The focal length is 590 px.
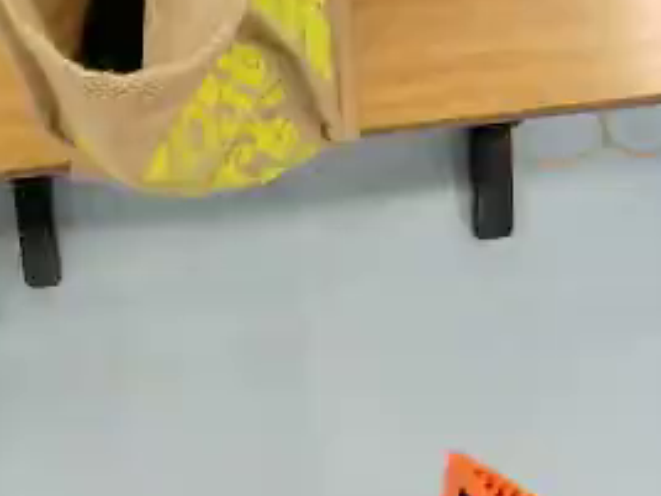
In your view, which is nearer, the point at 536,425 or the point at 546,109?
the point at 546,109

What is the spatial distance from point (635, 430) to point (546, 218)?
1.396ft

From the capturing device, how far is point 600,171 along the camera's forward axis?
1260 millimetres

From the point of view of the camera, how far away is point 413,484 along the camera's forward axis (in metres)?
1.109

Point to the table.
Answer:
[410, 55]

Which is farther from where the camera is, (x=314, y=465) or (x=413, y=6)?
(x=314, y=465)

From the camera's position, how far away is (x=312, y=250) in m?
1.149

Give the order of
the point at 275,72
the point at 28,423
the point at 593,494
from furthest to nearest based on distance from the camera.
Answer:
1. the point at 593,494
2. the point at 28,423
3. the point at 275,72

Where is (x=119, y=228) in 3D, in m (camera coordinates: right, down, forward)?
(-0.401, -0.042, 1.096)

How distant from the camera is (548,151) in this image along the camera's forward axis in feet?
4.100

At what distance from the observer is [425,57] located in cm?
49.6

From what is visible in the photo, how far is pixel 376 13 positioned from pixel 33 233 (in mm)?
806

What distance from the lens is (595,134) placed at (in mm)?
1269

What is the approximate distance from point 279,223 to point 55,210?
0.432 meters

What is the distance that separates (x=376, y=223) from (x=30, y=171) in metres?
0.803

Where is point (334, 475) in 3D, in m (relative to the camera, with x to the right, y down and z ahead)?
(0.009, 0.424, 1.087)

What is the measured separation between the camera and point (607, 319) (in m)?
1.220

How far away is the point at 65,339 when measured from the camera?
104.3cm
